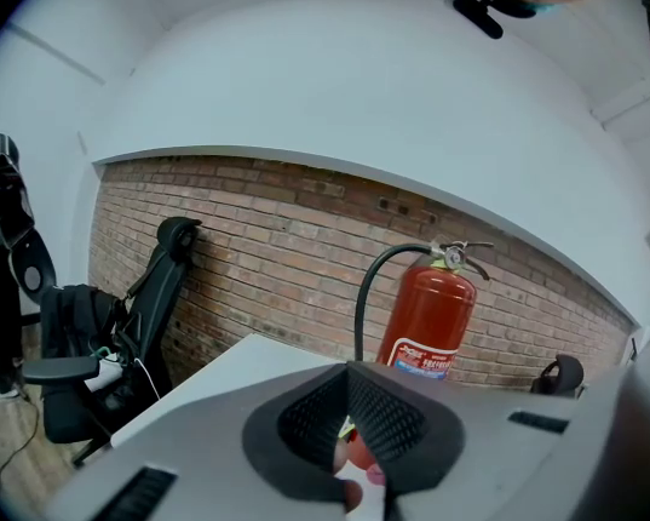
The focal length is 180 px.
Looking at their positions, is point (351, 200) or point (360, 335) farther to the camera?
point (351, 200)

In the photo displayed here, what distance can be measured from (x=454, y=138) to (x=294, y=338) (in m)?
0.933

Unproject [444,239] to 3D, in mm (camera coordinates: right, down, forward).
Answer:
(455, -87, 614)

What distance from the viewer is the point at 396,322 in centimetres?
26.3

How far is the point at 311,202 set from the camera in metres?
0.693

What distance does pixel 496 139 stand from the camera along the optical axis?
428mm

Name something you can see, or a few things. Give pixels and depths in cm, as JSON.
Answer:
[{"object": "extinguisher", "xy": [427, 326], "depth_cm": 22.3}, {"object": "brick wall", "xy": [263, 253], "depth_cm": 72.0}]

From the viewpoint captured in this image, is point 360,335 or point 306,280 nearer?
point 360,335

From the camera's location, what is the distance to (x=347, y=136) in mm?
521

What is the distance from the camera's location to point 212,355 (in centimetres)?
76.3

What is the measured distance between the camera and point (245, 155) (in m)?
0.671

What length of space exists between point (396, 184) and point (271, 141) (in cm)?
44.7

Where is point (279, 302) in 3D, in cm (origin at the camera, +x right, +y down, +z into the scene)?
(-18.3, 16.3, 70.7)

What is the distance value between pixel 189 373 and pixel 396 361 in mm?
1134

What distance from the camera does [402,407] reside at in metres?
0.053

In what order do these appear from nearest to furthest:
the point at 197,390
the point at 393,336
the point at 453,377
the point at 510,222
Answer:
the point at 393,336, the point at 197,390, the point at 510,222, the point at 453,377

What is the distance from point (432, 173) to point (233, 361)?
0.846 meters

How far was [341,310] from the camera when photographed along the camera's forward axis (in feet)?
2.196
